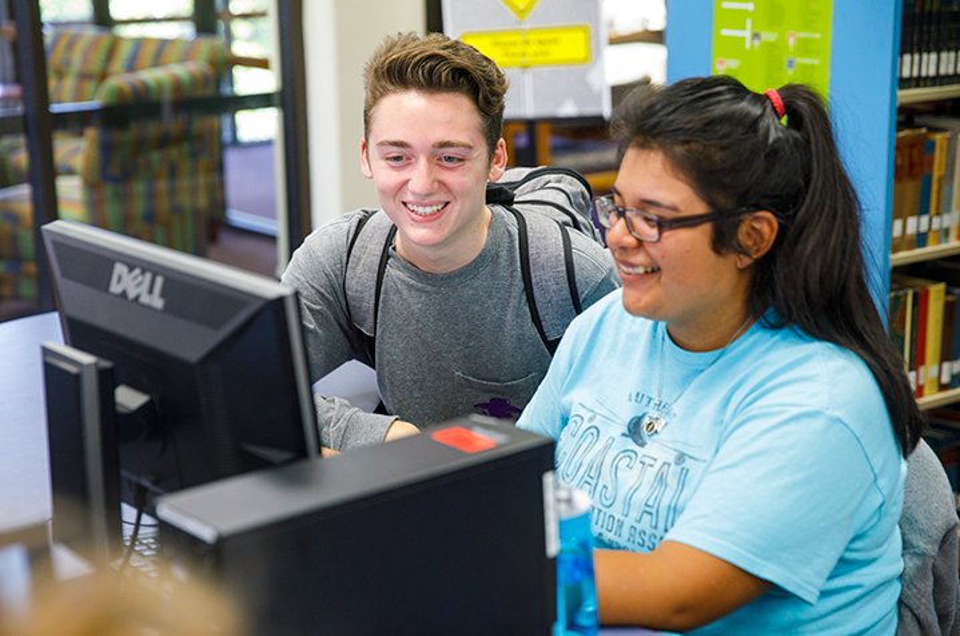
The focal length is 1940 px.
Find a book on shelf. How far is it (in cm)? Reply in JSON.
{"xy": [927, 330], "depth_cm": 349.8}
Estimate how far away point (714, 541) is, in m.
1.895
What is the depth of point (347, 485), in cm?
166.1
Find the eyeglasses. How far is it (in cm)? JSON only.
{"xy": [653, 222], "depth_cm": 200.9}
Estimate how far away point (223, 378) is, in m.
1.799
